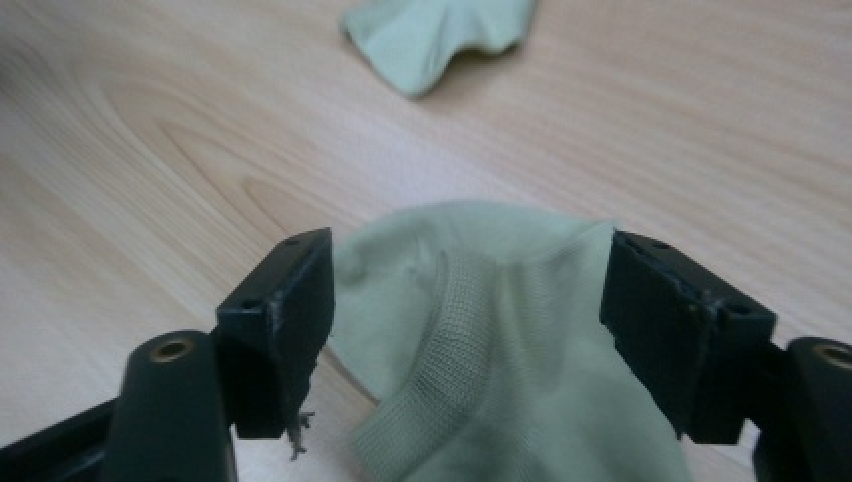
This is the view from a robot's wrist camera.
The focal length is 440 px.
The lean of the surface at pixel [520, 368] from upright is 86 deg.
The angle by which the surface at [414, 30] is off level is 12 deg.
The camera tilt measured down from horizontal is 63 deg.
